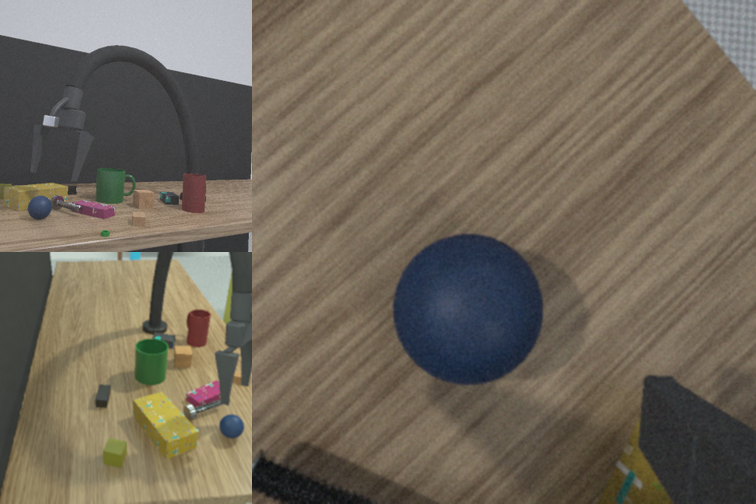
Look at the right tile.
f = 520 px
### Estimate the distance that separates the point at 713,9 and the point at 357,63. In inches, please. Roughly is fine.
~49 in

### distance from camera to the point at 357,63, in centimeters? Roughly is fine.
~21 cm

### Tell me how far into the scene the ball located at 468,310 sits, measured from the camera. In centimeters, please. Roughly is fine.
~16 cm

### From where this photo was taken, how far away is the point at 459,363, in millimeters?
~168 mm

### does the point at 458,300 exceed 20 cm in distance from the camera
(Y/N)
N

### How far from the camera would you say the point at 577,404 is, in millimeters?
~227 mm

